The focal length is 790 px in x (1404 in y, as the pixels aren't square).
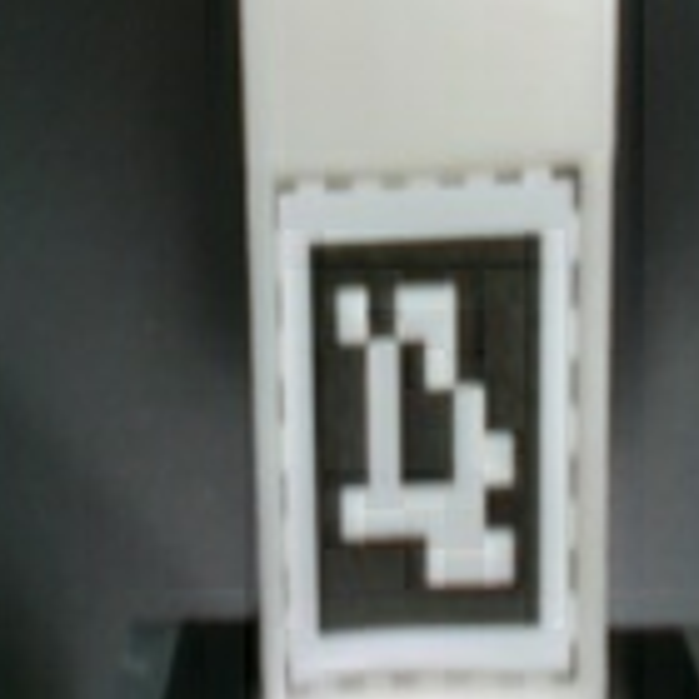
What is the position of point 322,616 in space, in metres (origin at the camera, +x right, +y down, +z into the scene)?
(-0.002, 0.013, 0.071)

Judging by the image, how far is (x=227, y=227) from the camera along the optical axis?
103 millimetres

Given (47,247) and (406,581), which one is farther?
(47,247)

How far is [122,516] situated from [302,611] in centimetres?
4.8

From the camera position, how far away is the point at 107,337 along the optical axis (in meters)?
0.107

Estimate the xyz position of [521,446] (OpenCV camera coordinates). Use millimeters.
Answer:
(15, 5, 68)

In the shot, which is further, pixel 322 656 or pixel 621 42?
pixel 621 42

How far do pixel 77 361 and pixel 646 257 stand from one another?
0.075m

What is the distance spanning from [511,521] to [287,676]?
0.021m

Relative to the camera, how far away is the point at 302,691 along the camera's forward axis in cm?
7.2

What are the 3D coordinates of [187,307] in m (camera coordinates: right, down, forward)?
(-0.021, -0.003, 0.105)

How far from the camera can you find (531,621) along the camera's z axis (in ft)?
0.229

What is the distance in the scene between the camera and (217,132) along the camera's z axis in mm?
101

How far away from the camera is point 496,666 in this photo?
0.231 feet

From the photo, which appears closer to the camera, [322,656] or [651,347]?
[322,656]

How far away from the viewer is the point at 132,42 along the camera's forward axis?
0.332 ft

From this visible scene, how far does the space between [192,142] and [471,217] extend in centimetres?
4.8

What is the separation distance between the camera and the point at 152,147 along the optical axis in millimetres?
103

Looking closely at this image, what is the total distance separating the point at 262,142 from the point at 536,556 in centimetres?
3.1

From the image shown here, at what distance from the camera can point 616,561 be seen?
4.03 inches

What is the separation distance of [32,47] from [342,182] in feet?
0.185
